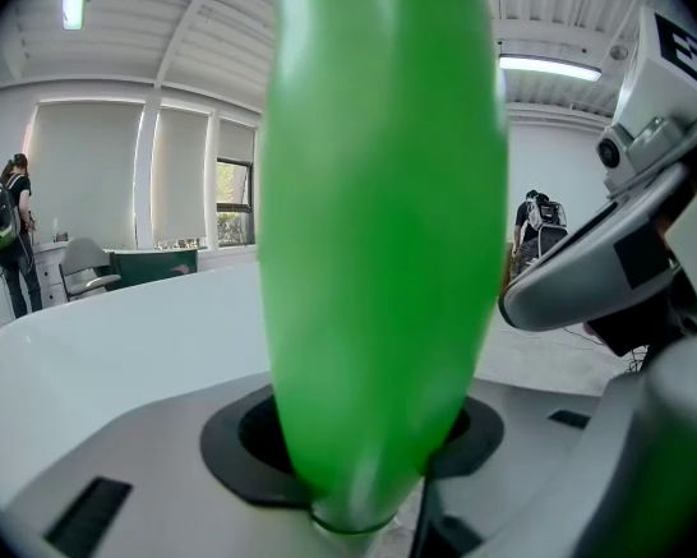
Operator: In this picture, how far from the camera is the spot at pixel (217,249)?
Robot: 251.7 cm.
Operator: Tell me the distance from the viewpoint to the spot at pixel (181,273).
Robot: Maybe 173.5 cm.
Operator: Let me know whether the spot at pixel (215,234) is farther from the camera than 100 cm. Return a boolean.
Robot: true
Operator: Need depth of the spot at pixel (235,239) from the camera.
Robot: 301.4 cm or so.
